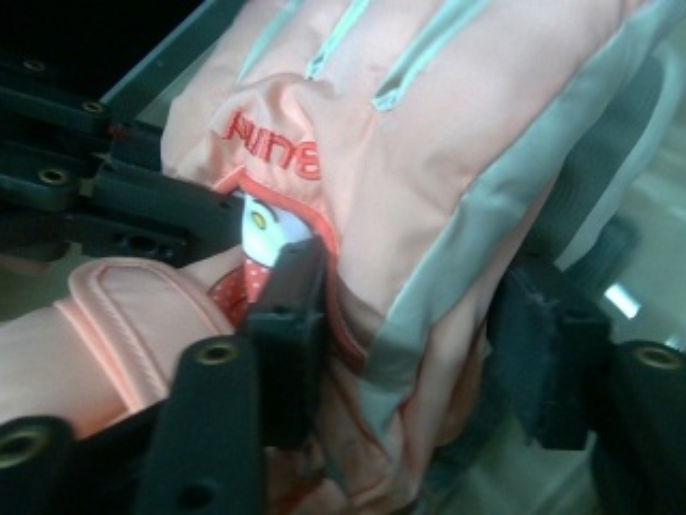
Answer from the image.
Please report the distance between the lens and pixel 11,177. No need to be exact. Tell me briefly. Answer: Its depth is about 95 mm.
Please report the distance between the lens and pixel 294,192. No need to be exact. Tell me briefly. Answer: Its depth is about 92 mm.
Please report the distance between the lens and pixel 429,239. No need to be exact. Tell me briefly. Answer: Its depth is about 73 mm.
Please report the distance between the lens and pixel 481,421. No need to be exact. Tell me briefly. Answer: Its depth is about 153 mm.
